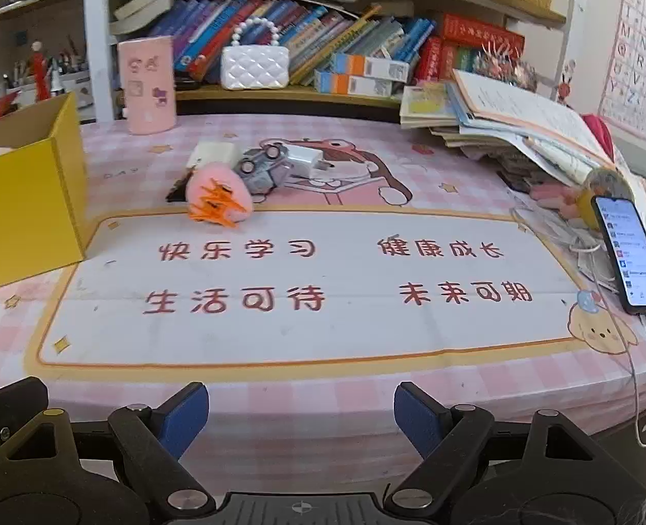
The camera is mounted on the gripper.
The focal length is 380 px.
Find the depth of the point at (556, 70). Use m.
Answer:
0.650
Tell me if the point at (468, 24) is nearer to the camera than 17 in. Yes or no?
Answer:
No.
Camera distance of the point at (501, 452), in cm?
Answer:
7.8
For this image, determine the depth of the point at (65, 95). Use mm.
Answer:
354
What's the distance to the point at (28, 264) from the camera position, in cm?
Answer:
25.9
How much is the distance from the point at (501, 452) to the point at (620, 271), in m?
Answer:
0.398
